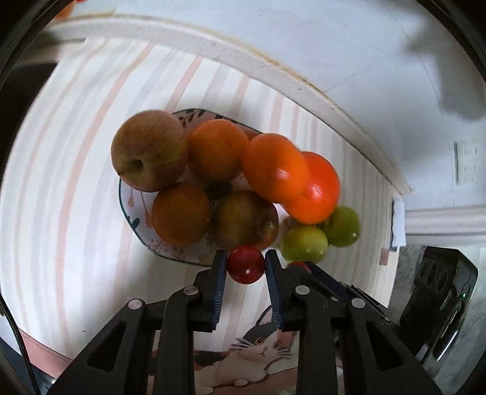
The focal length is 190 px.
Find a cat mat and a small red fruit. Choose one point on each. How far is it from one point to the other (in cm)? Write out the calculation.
Cat mat: pixel (258, 349), depth ≈ 21.8 cm
Small red fruit: pixel (246, 264), depth ≈ 11.1 cm
Offset across the image ≈ 18.0 cm
Depth offset = 21.8 − 11.1 = 10.7 cm
Straight-line distance = √(offset across the image² + depth offset²) = √(18.0² + 10.7²) = 20.9 cm
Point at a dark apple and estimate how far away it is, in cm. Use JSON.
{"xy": [244, 220], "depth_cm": 15.3}
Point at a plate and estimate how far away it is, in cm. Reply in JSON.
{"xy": [134, 223], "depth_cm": 14.3}
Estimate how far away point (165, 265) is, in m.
0.178
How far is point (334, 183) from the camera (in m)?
0.188
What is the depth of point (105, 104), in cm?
15.0
